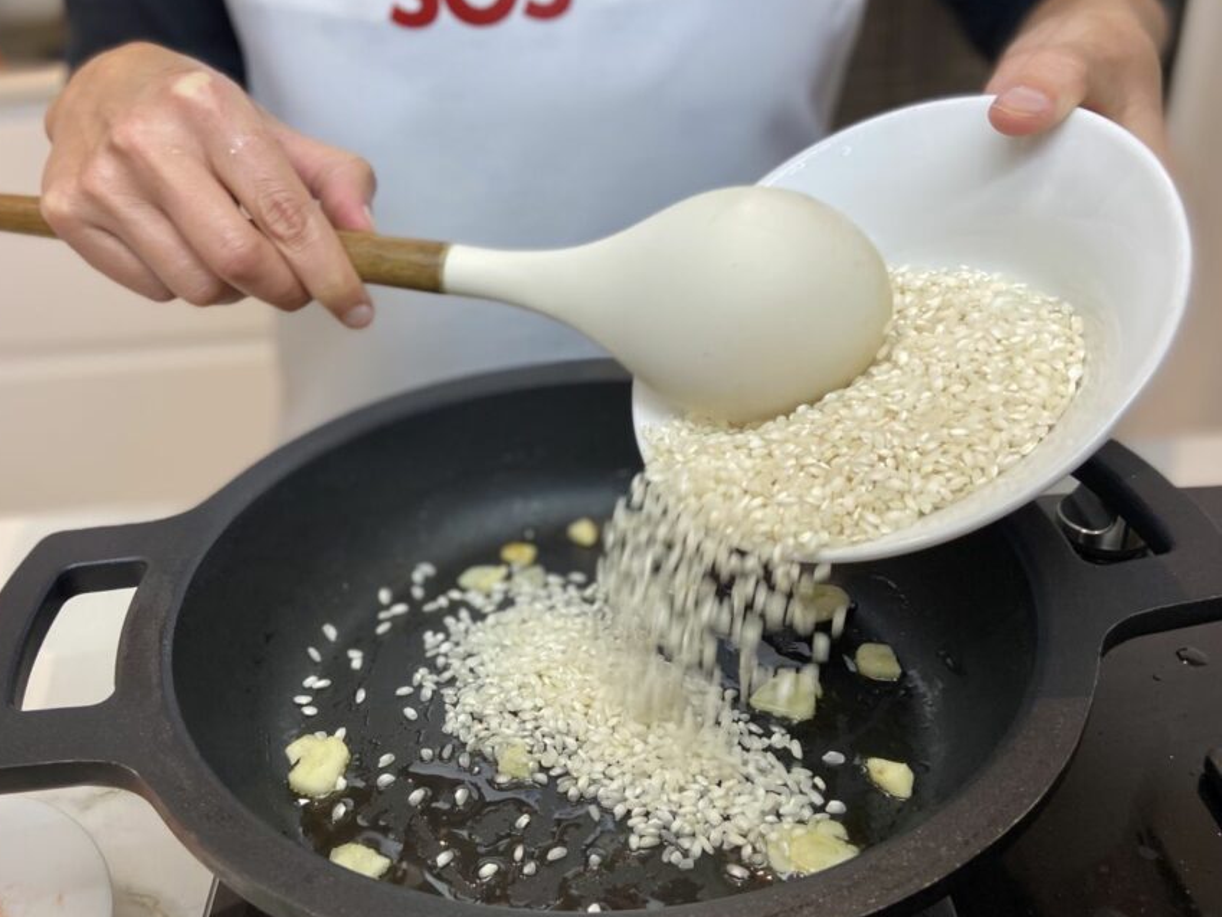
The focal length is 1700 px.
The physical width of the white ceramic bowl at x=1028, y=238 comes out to 17.9 centimeters.
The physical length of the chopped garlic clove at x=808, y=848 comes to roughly 2.6 centimeters.
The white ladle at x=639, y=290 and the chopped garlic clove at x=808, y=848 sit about 17.6 centimeters from each other.
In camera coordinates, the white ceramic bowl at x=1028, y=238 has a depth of 53.1 centimeters.
